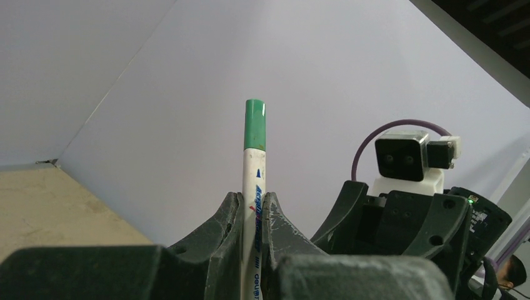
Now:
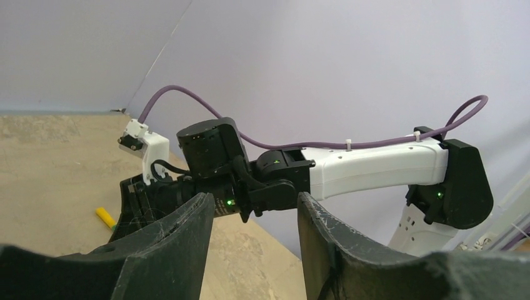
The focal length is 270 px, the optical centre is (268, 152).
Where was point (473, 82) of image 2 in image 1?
hidden
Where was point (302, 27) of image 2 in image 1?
[259, 78]
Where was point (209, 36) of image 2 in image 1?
[160, 83]
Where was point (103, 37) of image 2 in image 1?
[28, 83]
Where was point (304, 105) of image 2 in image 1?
hidden
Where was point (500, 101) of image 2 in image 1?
hidden
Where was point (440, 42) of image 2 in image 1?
[390, 97]
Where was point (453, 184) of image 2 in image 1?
moved
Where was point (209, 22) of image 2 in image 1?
[161, 69]
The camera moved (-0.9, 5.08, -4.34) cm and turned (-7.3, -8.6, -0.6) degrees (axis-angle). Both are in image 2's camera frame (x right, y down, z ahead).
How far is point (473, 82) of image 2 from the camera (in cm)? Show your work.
Match in image 1: hidden, so can't triangulate
Estimated depth ≈ 67.0 cm
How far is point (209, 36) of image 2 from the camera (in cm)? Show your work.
Match in image 1: (160, 83)
Lens distortion: small
Corrected for the turn = (160, 83) rotated by (7.3, 8.6, 0.6) degrees = (202, 48)
Parallax in y = 48 - 36 = 12 px
Pixels from centre = 48 - 152 = -104 px
Depth = (focal length × move down - pixels from centre × move ahead) / parallax = (270 × 5.08 - (-104) × (-4.34)) / 12 = (1371.6 - 451.36) / 12 = 920.24 / 12 = 76.7 cm
